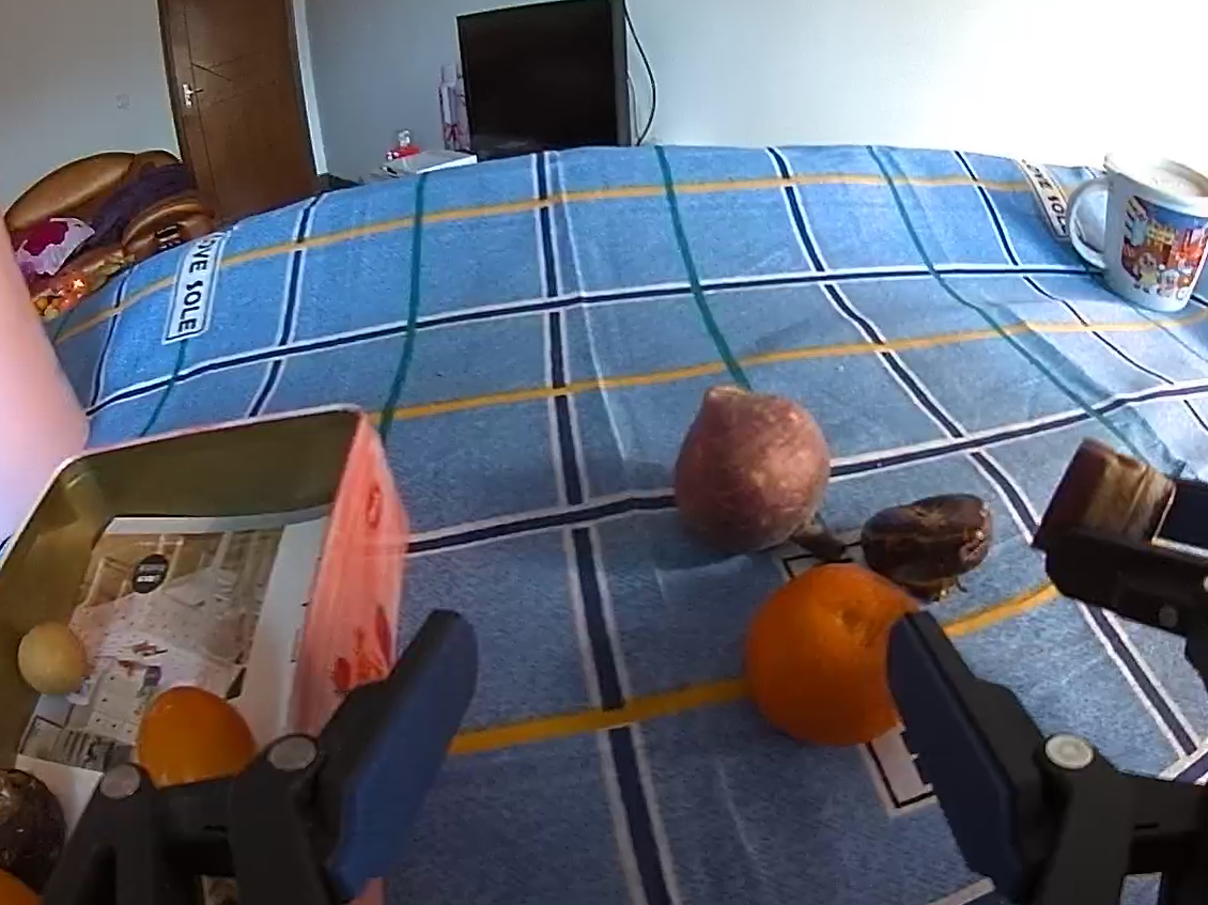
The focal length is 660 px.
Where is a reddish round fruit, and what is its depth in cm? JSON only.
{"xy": [752, 467], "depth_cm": 17.9}
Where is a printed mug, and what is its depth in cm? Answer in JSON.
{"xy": [1152, 237], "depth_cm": 34.0}
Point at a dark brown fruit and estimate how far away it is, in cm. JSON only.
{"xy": [928, 536], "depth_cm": 17.3}
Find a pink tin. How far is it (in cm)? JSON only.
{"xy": [345, 563], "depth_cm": 14.9}
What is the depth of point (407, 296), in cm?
33.1
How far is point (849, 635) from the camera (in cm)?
14.1
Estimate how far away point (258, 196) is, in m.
3.30
